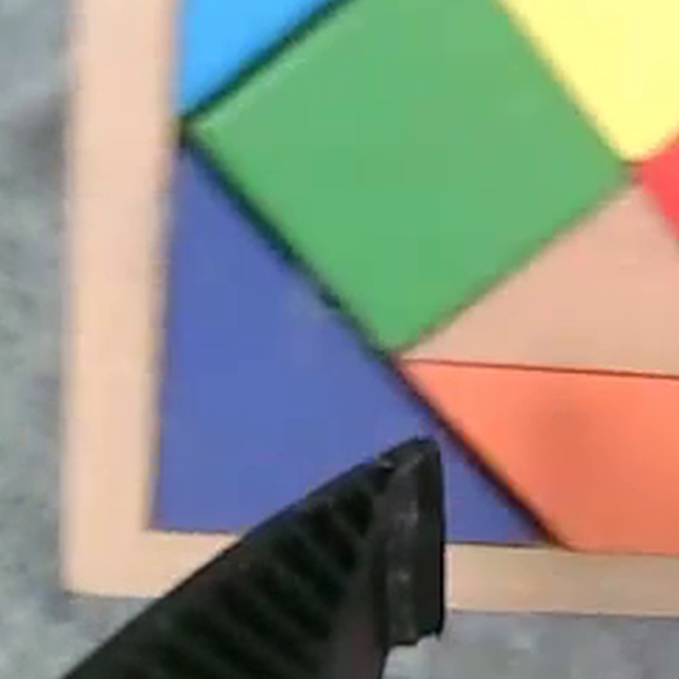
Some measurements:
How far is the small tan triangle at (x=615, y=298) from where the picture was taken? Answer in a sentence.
The small tan triangle at (x=615, y=298) sits about 7 inches away.

